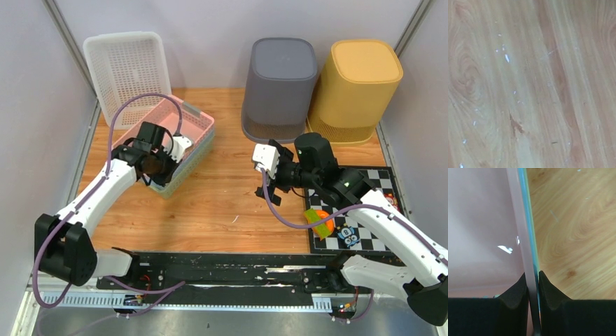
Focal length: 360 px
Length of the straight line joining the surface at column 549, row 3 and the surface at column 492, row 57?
94mm.
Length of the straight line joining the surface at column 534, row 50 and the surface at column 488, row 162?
133mm.
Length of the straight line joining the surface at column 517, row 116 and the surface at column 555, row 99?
48mm.
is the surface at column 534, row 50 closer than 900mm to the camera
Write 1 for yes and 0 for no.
1
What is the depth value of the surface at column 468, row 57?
384mm.
